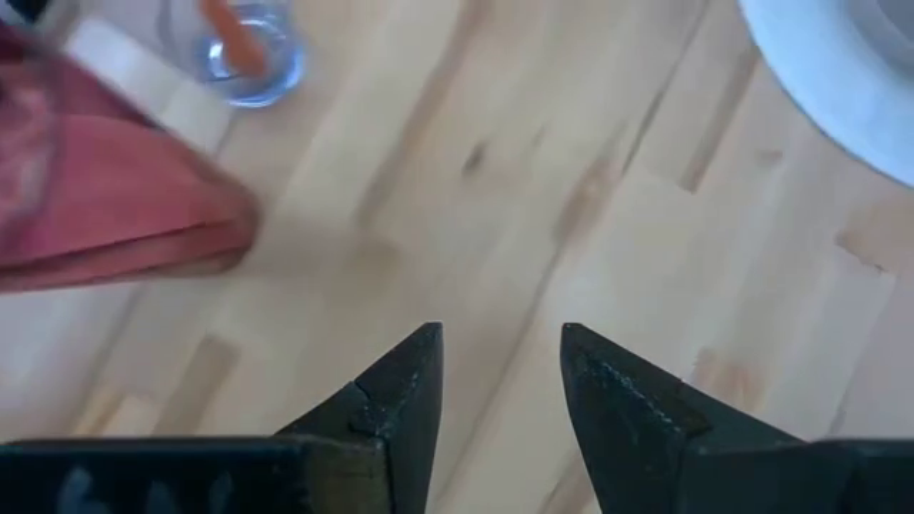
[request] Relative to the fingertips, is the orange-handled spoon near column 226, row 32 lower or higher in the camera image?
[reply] In the camera image, the orange-handled spoon near column 226, row 32 appears higher than the fingertips.
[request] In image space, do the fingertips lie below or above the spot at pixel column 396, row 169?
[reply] In the image, the fingertips are below the spot at pixel column 396, row 169.
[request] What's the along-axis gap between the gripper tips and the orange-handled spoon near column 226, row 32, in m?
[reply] Only counting the approach direction, the orange-handled spoon near column 226, row 32 is forward of the fingertip plane by 0.17 m.
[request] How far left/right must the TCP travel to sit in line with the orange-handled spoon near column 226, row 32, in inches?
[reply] Lining my fingers up with the orange-handled spoon near column 226, row 32 takes a sideways move of 5 in to the left.
